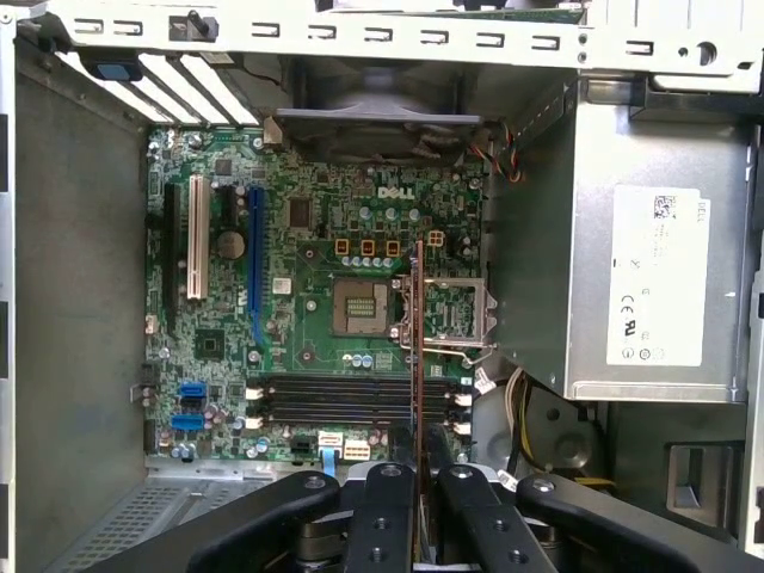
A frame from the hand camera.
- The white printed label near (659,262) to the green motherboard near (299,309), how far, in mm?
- It's about 234 millimeters.
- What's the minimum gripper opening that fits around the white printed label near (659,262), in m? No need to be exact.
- Probably around 0.04 meters.
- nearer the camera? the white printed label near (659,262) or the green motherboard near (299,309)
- Pretty sure it's the white printed label.
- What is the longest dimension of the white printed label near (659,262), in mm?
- About 78 millimeters, I think.
